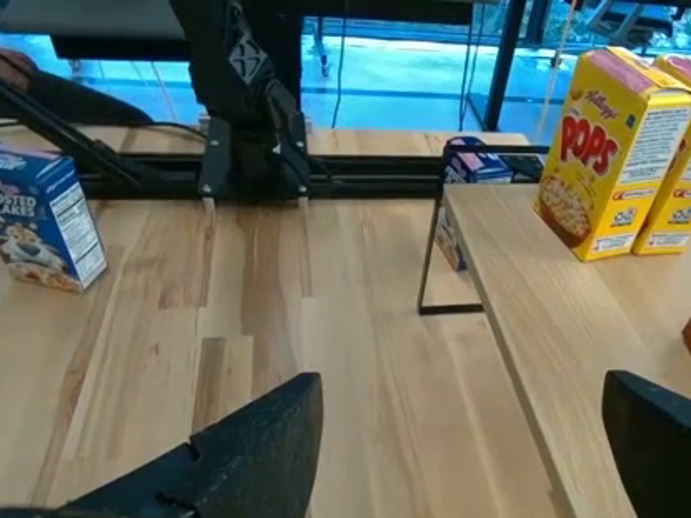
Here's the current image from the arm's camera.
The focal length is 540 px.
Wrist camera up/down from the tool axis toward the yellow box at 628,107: Up.
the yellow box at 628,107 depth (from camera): 32 cm.
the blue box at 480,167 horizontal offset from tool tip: Right: 5 cm.
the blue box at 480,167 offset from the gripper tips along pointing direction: 44 cm.
